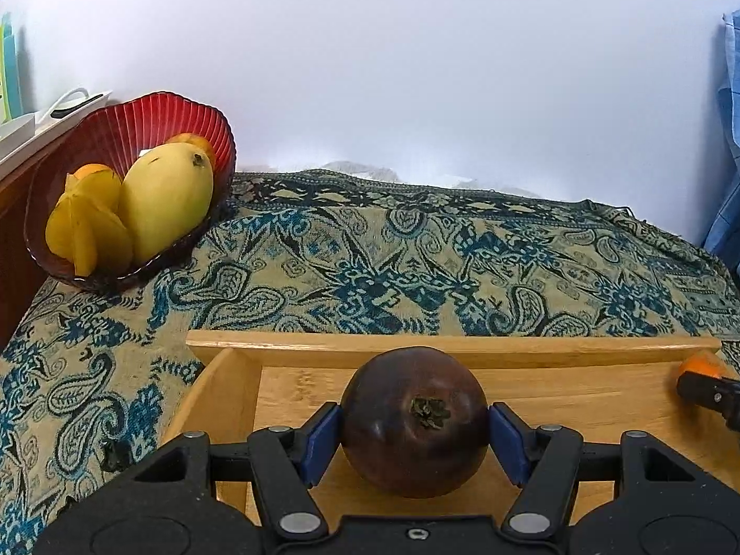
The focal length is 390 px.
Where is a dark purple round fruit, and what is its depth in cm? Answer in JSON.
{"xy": [414, 433], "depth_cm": 12.6}
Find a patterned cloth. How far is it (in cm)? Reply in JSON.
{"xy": [315, 250], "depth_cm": 29.8}
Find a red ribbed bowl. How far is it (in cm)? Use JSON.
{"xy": [111, 137], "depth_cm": 28.3}
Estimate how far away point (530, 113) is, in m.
0.459
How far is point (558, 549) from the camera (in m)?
0.053
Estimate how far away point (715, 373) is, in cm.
20.9
